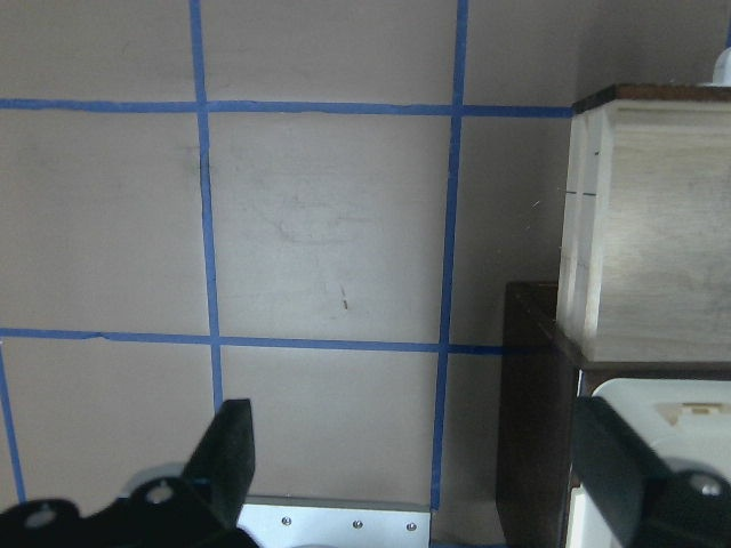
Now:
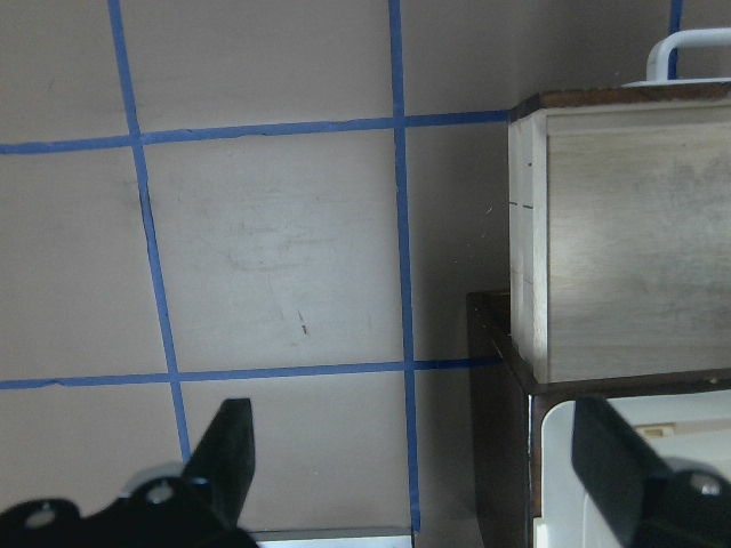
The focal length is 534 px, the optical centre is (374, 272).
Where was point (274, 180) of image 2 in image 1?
[331, 157]
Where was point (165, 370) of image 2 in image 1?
[207, 332]
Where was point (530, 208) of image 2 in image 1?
[593, 195]
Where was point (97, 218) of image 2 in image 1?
[157, 180]
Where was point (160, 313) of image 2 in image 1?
[208, 277]
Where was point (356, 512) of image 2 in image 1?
[378, 487]
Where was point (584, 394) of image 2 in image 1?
[632, 374]
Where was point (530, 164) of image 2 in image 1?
[597, 153]
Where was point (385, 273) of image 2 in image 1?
[429, 256]
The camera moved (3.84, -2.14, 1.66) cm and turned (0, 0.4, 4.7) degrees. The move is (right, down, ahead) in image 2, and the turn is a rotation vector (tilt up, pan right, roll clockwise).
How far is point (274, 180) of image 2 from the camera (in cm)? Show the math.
In image 1: (331, 157)
Lens distortion: small
With the camera's turn undone = (331, 157) rotated by (0, -0.4, -4.7) degrees = (318, 161)
Shift in x = 318 - 274 = 44 px
Pixels from centre = 318 - 374 = -56 px
Depth = (focal length * move right - pixels from centre * move ahead) / shift = (534 * 3.84 - (-56) * 1.66) / 44 = (2050.56 - (-92.96)) / 44 = 2143.52 / 44 = 48.7 cm
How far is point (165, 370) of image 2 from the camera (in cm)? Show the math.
In image 1: (207, 332)
Lens distortion: small
With the camera's turn undone = (207, 332) rotated by (0, -0.4, -4.7) degrees = (208, 346)
Shift in x = 208 - 165 = 43 px
Pixels from centre = 208 - 374 = -166 px
Depth = (focal length * move right - pixels from centre * move ahead) / shift = (534 * 3.84 - (-166) * 1.66) / 43 = (2050.56 - (-275.56)) / 43 = 2326.12 / 43 = 54.1 cm
